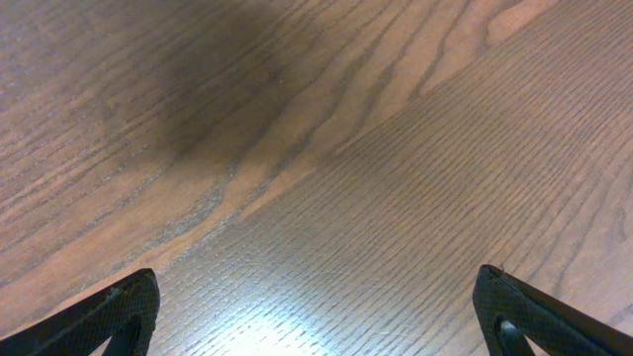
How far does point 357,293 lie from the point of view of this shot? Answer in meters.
0.210

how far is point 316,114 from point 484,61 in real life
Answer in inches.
5.3

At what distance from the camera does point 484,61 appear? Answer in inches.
9.3

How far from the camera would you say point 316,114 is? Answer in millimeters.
214

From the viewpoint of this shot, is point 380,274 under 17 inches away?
yes

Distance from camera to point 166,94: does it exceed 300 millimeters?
no

